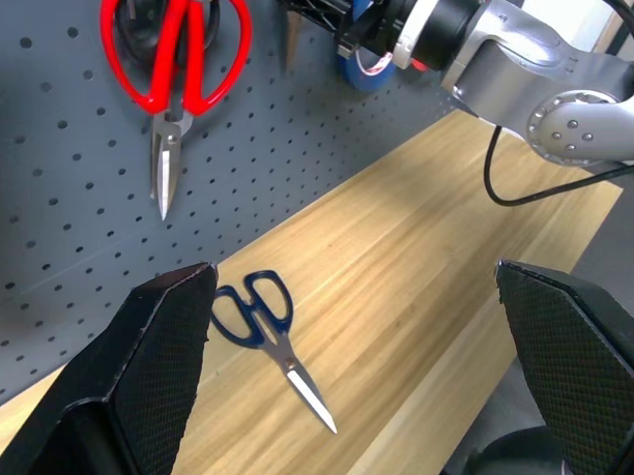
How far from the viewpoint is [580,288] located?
7.7 cm

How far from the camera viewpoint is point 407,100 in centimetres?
55.0

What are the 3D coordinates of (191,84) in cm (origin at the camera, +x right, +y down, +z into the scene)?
(-7.7, -9.4, 25.0)

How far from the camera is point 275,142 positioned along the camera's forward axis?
15.74 inches

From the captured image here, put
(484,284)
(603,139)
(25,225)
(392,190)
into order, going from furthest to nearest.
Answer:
(392,190) > (484,284) > (25,225) > (603,139)

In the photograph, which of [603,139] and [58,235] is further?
[58,235]

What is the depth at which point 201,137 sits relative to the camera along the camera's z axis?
32.9 cm

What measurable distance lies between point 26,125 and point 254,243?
254 millimetres

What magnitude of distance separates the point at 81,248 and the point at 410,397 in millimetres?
294

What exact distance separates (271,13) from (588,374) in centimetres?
31.4

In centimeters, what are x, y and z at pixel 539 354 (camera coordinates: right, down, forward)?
(4.6, 2.4, 8.4)

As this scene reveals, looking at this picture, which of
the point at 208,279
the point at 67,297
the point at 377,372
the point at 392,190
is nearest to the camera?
the point at 208,279

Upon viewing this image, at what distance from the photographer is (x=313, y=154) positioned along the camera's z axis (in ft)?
1.50

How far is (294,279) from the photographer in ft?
1.40

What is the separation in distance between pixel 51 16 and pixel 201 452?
0.30m

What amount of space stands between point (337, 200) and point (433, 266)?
14.4cm

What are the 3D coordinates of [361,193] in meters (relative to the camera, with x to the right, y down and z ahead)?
(0.056, -0.057, 0.523)

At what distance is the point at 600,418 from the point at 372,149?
0.51 m

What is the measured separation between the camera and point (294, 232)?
474 mm

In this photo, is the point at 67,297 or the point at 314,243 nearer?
the point at 67,297

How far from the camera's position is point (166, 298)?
0.07 metres

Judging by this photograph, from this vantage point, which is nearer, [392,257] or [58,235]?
[58,235]

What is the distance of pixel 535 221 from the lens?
507 mm
